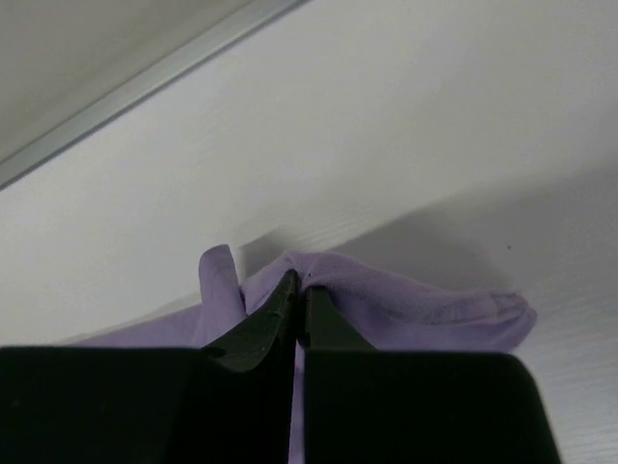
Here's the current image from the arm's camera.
Pixel <396, 234> and pixel <252, 12>: how much farther off is the second one? I need it in metres. Return JSON.
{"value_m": 0.042}
Camera-to-pixel <375, 235> range? I need it in metres. Return JSON.
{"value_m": 0.257}
I need the actual distance from pixel <45, 332> to pixel <366, 298>, not the on-screen one. I need it in metres. Return JSON.
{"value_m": 0.341}
